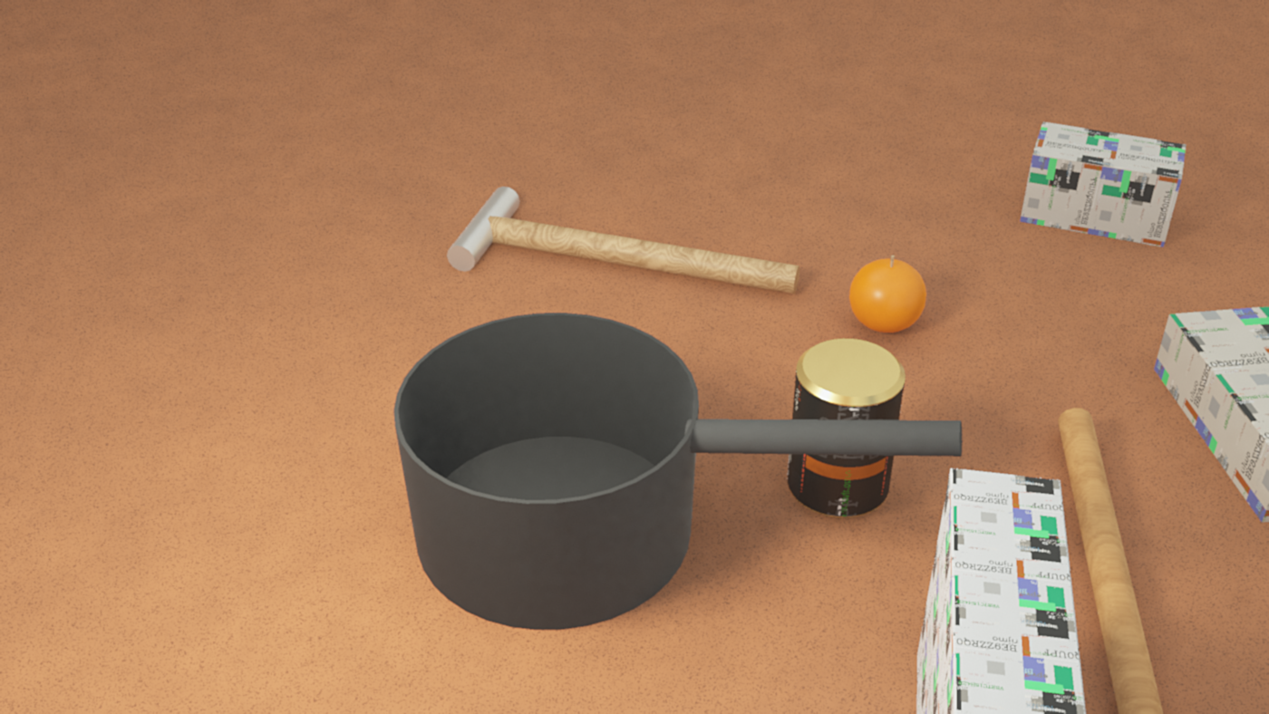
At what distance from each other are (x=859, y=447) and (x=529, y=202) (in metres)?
0.579

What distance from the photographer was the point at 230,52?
161.2cm

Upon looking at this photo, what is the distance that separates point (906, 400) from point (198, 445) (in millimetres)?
549

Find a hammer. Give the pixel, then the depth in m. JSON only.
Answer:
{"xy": [609, 249], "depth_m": 1.227}

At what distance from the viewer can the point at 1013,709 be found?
2.111 ft

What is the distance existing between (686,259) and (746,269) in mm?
54

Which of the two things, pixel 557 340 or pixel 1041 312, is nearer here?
pixel 557 340

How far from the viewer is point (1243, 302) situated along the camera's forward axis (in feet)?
3.906

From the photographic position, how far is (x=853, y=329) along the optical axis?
3.808ft

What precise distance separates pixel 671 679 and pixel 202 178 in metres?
0.784

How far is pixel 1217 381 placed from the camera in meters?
1.015

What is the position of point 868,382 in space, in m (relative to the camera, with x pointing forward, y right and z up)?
(0.923, 0.158, -0.017)

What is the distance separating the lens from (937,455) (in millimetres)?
839

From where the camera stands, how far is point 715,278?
1.209m

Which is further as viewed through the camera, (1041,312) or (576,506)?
(1041,312)

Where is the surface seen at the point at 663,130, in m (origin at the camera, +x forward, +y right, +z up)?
(1.451, 0.031, 0.240)

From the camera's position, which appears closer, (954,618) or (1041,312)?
(954,618)

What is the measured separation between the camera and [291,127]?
145.9 cm

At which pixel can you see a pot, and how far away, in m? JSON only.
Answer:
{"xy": [574, 440], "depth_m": 1.040}
